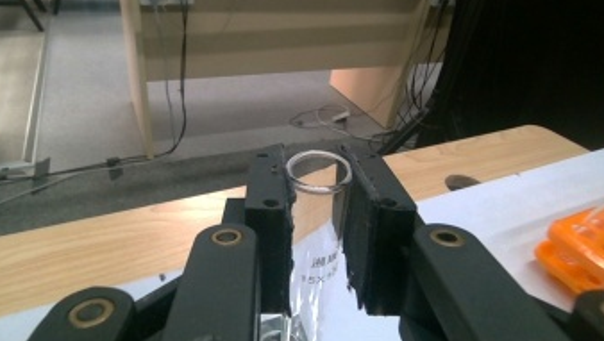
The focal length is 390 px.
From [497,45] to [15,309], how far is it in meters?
1.46

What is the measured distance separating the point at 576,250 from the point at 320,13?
1.39 metres

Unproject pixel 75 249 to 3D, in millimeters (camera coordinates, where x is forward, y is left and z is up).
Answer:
(307, 188, -65)

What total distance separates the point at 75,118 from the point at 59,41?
1174 millimetres

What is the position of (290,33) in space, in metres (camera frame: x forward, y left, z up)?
(1.496, 0.047, 0.529)

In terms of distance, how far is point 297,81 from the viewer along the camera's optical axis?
2364 mm

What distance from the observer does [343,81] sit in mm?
2217

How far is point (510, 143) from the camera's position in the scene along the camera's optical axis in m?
0.56

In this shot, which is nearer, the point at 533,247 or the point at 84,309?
the point at 84,309

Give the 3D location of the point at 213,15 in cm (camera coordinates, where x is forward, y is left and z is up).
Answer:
(132.4, 30.8, 53.8)

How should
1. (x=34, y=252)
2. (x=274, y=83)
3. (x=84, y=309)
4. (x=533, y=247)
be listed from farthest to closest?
(x=274, y=83) > (x=533, y=247) > (x=34, y=252) > (x=84, y=309)

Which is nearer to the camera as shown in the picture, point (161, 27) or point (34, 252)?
point (34, 252)

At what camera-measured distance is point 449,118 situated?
59.17 inches

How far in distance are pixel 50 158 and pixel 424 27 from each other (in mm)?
1635

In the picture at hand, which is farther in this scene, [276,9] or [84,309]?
[276,9]

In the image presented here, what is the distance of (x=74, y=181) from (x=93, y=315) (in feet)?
5.00

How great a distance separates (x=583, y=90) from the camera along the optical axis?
3.763 ft

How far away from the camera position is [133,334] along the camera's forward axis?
5.8 centimetres

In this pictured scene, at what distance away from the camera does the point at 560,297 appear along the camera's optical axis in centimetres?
31.4

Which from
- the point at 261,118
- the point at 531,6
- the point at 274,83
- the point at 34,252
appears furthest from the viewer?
the point at 274,83

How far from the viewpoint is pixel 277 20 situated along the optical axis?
4.737ft

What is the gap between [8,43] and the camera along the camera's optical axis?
2374 millimetres
